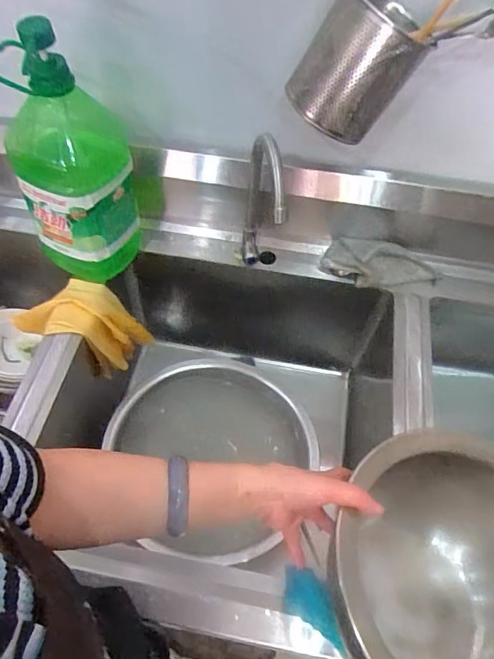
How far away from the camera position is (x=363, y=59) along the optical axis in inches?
23.70

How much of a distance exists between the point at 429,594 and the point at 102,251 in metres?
0.664

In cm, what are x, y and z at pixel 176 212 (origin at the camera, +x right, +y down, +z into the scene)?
(-13.6, -22.2, 94.6)

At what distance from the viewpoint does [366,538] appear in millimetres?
631

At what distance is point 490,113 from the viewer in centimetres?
76.6

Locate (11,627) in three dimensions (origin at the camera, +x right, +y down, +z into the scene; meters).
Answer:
(-0.113, 0.143, 0.228)

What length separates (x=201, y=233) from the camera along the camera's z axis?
0.936 metres

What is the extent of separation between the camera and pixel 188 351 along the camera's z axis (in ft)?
3.661

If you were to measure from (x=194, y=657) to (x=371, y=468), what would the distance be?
1001 millimetres

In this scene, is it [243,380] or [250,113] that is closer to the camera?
[250,113]

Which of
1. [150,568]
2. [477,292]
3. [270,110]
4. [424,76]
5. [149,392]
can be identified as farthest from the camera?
[149,392]

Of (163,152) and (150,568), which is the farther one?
(163,152)

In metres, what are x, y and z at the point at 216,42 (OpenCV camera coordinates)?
(-0.045, -0.421, 0.739)

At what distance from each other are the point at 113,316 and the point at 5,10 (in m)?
0.496

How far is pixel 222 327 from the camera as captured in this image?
3.746 feet

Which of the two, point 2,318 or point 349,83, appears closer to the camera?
point 349,83

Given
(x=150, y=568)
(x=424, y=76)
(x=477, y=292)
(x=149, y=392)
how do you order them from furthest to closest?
(x=149, y=392), (x=477, y=292), (x=424, y=76), (x=150, y=568)

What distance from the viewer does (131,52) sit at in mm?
774

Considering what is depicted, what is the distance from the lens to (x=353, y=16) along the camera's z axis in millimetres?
582

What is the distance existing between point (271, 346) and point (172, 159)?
467 mm

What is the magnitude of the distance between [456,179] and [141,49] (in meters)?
0.555

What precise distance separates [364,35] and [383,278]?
40.6 cm

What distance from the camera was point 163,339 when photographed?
1.157 m
